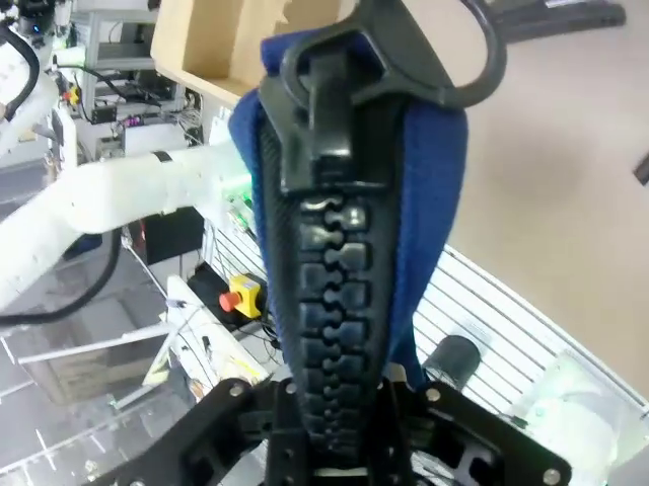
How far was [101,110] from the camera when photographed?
1.810 m

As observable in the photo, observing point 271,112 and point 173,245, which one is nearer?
point 271,112

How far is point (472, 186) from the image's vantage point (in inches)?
12.83

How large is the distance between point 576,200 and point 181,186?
0.598 metres

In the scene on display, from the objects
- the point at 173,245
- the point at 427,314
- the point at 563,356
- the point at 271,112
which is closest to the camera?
the point at 271,112

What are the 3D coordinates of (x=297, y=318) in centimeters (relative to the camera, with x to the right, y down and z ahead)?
(-0.6, 1.4, 7.6)

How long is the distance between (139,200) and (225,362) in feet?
1.541

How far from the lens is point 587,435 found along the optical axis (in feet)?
1.124

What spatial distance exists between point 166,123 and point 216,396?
2.550m

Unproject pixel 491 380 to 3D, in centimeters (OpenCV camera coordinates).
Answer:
(26.6, 20.9, 52.1)

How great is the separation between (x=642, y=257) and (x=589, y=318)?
7.8 cm

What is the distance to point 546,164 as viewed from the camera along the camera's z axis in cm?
27.2

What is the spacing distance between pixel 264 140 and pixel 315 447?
77 millimetres

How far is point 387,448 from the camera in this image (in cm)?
8.4

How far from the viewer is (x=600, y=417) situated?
361mm

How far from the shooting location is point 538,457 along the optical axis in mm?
71

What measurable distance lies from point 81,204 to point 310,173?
543 millimetres

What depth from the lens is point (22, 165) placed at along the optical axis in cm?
248.6

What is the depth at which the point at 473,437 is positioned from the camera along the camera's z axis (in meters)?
0.083

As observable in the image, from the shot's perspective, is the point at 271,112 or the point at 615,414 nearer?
the point at 271,112

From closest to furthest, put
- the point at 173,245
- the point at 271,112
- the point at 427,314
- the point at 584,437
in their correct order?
the point at 271,112 → the point at 584,437 → the point at 427,314 → the point at 173,245

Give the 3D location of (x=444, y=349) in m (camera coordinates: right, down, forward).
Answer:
(0.181, 0.151, 0.521)
